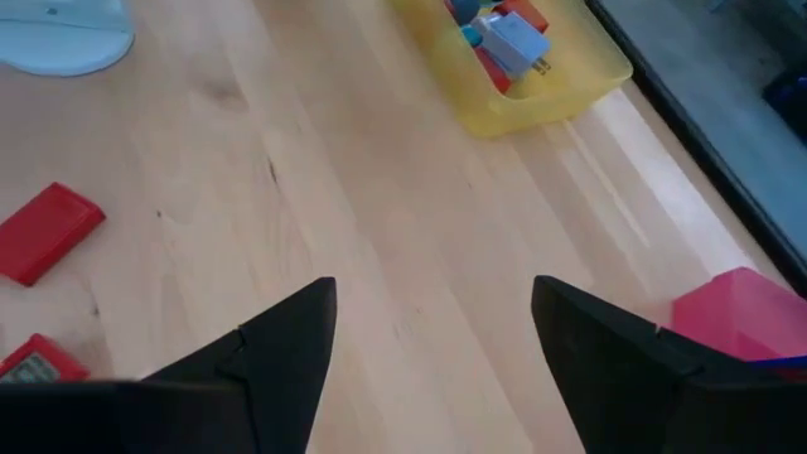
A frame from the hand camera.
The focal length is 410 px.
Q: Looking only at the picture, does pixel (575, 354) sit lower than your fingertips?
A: Yes.
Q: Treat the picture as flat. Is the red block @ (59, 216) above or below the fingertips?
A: In the picture, the red block @ (59, 216) is above the fingertips.
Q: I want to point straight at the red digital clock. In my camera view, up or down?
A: In the picture, down.
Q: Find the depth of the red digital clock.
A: Maybe 9.2 in.
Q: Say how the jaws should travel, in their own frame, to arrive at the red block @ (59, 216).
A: Move the gripper 9.2 in left, 1.3 in down and 6.0 in forward.
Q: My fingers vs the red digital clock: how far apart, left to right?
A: About 8.6 in left.
